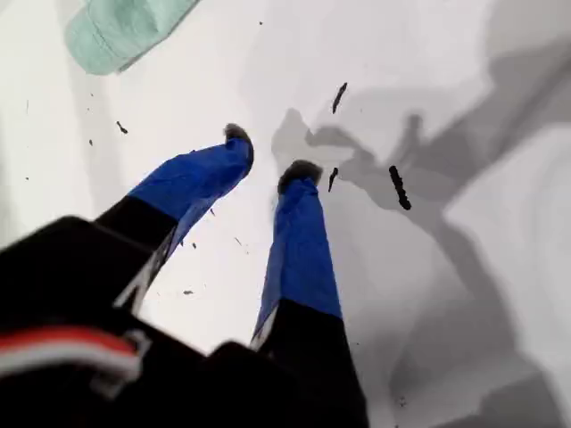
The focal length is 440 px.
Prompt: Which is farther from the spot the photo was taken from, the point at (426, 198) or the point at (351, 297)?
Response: point at (351, 297)

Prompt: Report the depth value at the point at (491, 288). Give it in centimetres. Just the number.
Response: 11.7

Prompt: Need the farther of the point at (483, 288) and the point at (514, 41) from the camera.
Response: point at (483, 288)

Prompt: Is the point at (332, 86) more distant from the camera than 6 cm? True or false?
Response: True

